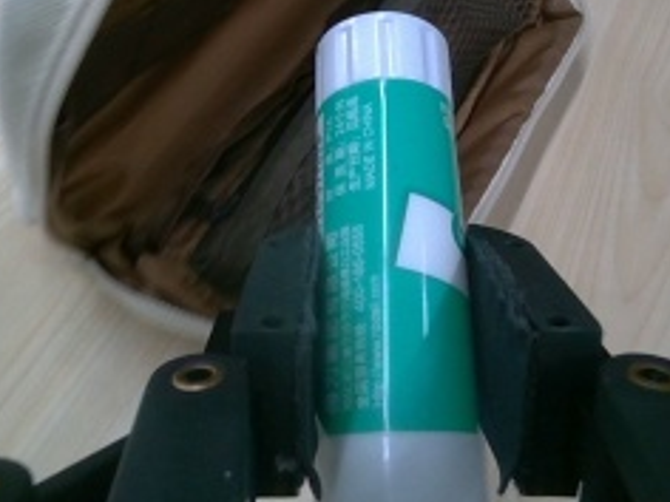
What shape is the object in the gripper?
A long cylinder

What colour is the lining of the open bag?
The lining is brown.

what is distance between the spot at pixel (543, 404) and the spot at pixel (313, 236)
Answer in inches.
Roughly 1.7 in.

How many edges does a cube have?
Twelve edges

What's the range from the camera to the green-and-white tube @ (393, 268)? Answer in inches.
Roughly 3.7 in.

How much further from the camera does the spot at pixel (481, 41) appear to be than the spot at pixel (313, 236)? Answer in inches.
Roughly 4.8 in.

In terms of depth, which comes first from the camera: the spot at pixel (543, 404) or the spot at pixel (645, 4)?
The spot at pixel (543, 404).

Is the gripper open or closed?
It is closed on an object, with its jaws held apart by it.

